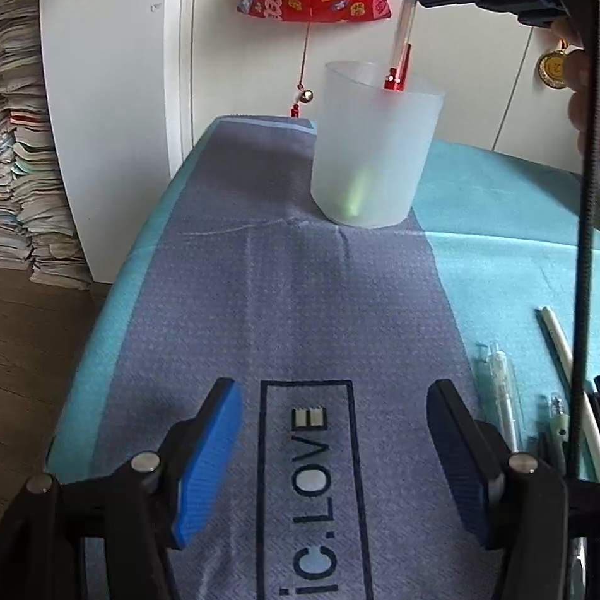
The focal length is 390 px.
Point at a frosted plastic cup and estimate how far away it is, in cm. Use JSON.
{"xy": [374, 134], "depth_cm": 20.8}
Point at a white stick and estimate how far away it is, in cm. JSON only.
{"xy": [598, 456], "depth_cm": 14.5}
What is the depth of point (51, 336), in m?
0.712
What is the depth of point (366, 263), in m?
0.223
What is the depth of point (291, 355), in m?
0.172
